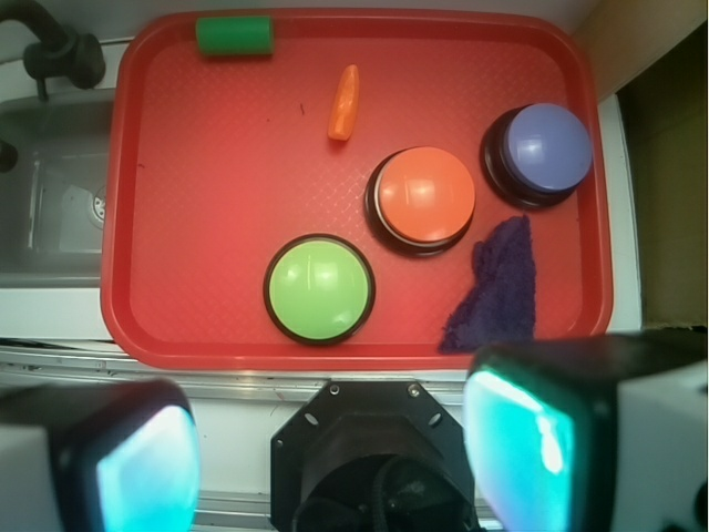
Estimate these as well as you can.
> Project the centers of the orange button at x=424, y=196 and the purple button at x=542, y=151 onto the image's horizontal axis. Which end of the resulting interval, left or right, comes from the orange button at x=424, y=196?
left
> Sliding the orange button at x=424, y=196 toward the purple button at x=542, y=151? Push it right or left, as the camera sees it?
right
